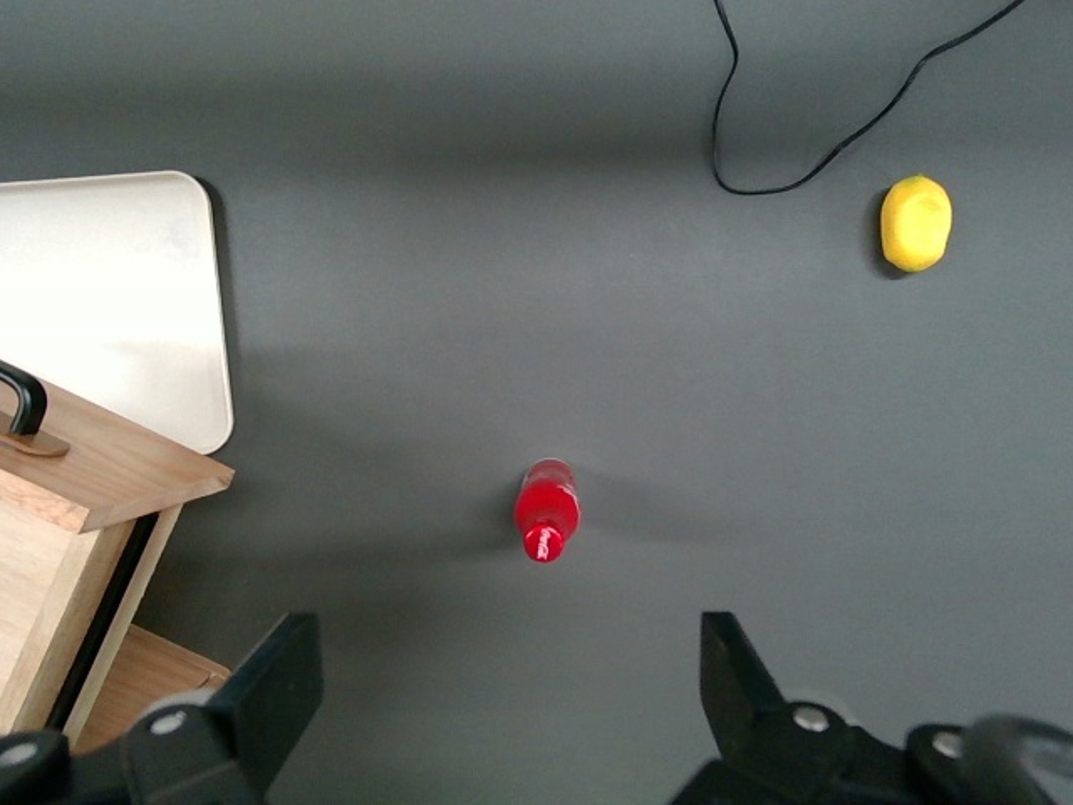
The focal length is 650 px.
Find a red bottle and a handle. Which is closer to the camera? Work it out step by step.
Red bottle: pixel (545, 510), depth ≈ 47.4 cm
Handle: pixel (27, 386), depth ≈ 35.9 cm
Comparison: 35.9 < 47.4
Closer: handle
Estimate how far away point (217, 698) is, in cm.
10.8
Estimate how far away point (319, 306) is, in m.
0.61
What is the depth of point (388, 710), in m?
0.65
